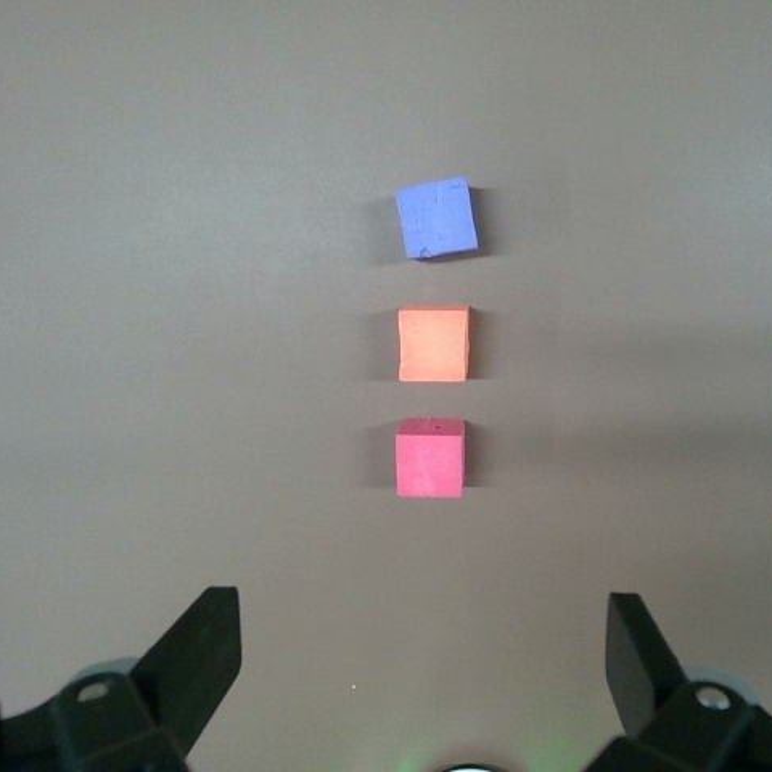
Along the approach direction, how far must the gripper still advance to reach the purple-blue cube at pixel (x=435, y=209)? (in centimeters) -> Roughly 37.9 centimeters.
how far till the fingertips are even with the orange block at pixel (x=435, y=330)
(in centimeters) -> Roughly 38.7 centimeters.
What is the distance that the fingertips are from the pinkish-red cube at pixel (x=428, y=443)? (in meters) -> Roughly 0.400 meters.
